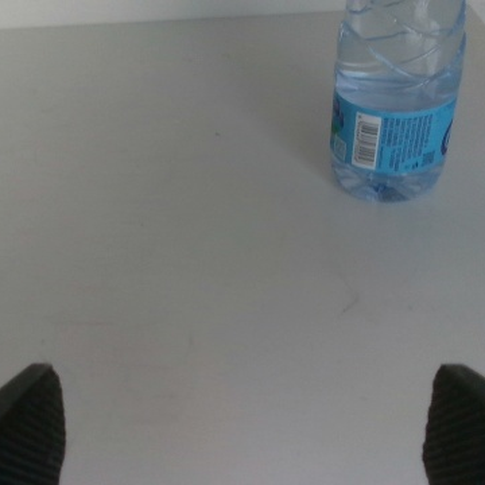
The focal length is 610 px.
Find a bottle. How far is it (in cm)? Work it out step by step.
Location: (400, 173)
Edges: (335, 94), (456, 103)
Size in pixels = sqrt((456 - 335)^2 + (103 - 94)^2) = 121 px
Actual size ≈ 6.1 cm
Distance = focal length * actual size / size in pixels = 610 * 6.1 / 121 = 30.8 cm
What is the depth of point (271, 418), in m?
0.25
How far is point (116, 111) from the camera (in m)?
0.46
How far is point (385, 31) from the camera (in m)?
0.30
